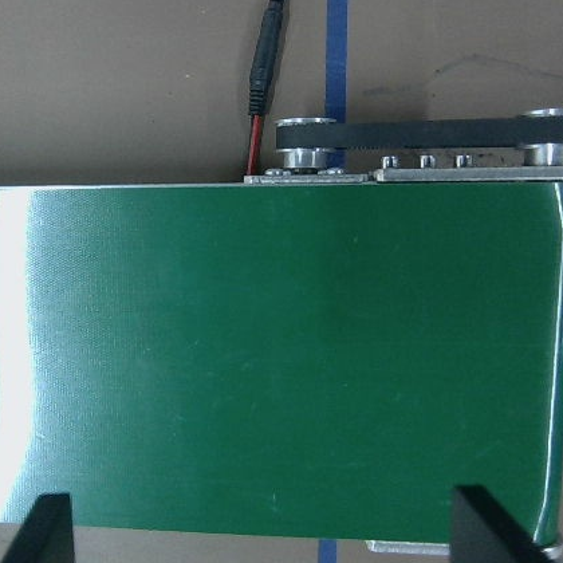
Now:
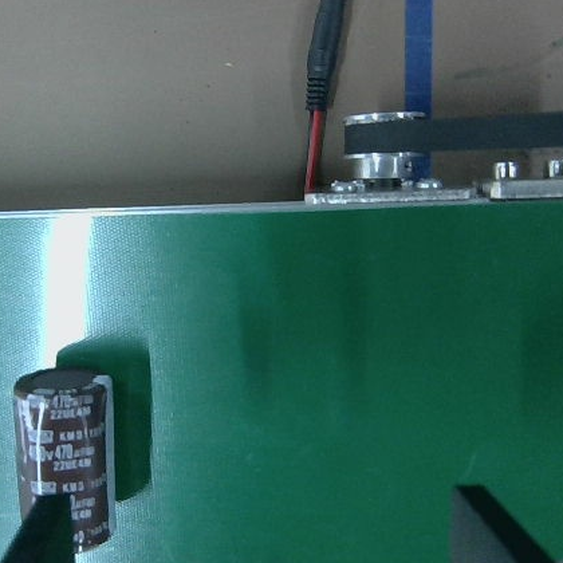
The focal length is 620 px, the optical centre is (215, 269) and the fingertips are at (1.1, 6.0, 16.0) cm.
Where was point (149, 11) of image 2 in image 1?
[124, 30]
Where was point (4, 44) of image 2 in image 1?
[1, 51]
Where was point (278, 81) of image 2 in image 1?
[226, 90]
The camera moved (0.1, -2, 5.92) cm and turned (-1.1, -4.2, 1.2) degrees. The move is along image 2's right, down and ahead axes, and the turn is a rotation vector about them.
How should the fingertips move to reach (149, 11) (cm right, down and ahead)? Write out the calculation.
Match in image 1: (124, 30)
Lens distortion: small
Corrected for the turn = (124, 30) rotated by (1.1, 4.2, -1.2) degrees = (164, 20)
Parallax in x = 164 - 149 = 15 px
Pixels from centre = 164 - 215 = -51 px
Depth = (focal length * move right - pixels from centre * move ahead) / parallax = (620 * 0.1 - (-51) * 5.92) / 15 = (62 - (-301.92)) / 15 = 363.92 / 15 = 24.3 cm
Right of the camera = (x - centre x) * depth / focal length = (149 - 215) * 24.3 / 620 = -2.6 cm
Down from the camera = (y - centre y) * depth / focal length = (11 - 269) * 24.3 / 620 = -10.1 cm
Offset = (right, down, depth) - fingertips = (-2.6, -10.1, 24.3) - (1.1, 6.0, 16.0) = (-3.7, -16.1, 8.3) cm
Would the fingertips close on that exact spot? no
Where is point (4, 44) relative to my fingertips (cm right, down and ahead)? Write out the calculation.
Match in image 1: (1, 51)
Lens distortion: small
Corrected for the turn = (1, 51) rotated by (1.1, 4.2, -1.2) degrees = (45, 47)
Parallax in x = 45 - 4 = 41 px
Pixels from centre = 45 - 215 = -170 px
Depth = (focal length * move right - pixels from centre * move ahead) / parallax = (620 * 0.1 - (-170) * 5.92) / 41 = (62 - (-1006.4)) / 41 = 1068.4 / 41 = 26.1 cm
Right of the camera = (x - centre x) * depth / focal length = (4 - 215) * 26.1 / 620 = -8.9 cm
Down from the camera = (y - centre y) * depth / focal length = (44 - 269) * 26.1 / 620 = -9.5 cm
Offset = (right, down, depth) - fingertips = (-8.9, -9.5, 26.1) - (1.1, 6.0, 16.0) = (-10.0, -15.5, 10.1) cm
Would the fingertips close on that exact spot? no
